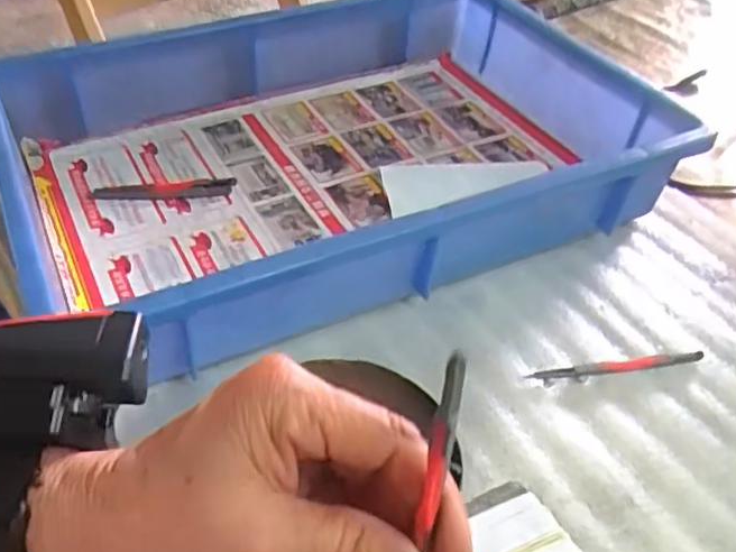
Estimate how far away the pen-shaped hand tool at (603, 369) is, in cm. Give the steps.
Edges: (527, 379), (704, 354)
True size across the view ≈ 10.1 cm
Apparent size = √((704 − 527)² + (379 − 354)²) = 179 px
Focal length ≈ 700 px
Distance = focal length × true size ÷ apparent size = 700 × 10.1 ÷ 179 = 39.5 cm
